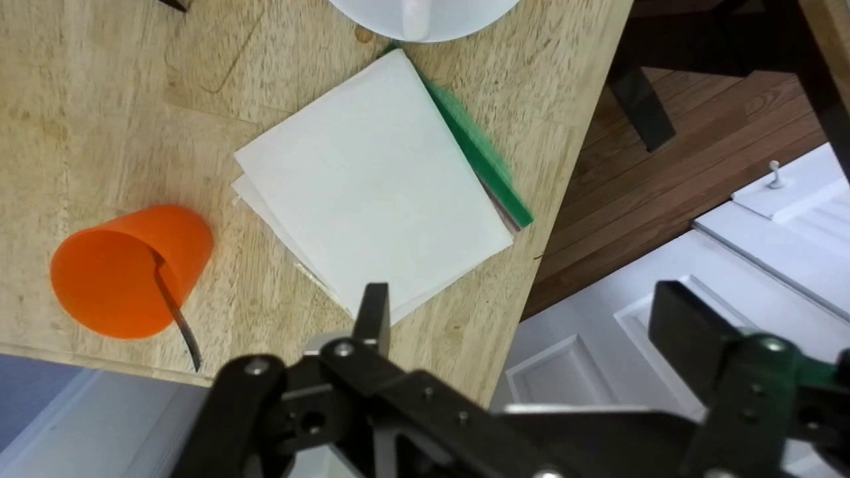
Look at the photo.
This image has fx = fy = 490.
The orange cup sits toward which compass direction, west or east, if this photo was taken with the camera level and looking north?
west
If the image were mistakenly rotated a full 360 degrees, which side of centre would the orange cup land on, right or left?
left
